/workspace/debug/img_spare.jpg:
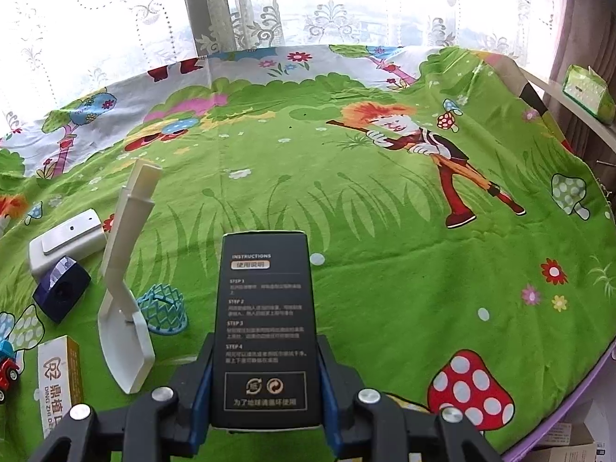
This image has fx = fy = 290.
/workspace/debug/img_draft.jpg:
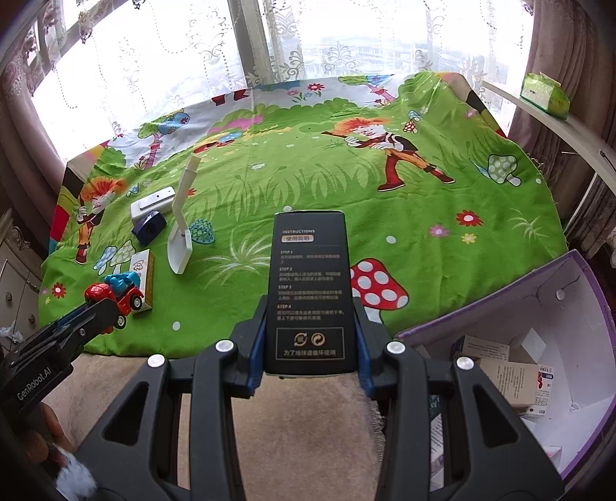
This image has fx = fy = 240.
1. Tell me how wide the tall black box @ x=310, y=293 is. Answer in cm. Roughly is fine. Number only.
4
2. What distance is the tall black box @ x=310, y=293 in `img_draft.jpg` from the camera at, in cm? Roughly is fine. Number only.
10
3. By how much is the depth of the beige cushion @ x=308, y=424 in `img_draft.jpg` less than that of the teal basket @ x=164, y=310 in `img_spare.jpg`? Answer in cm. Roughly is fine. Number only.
4
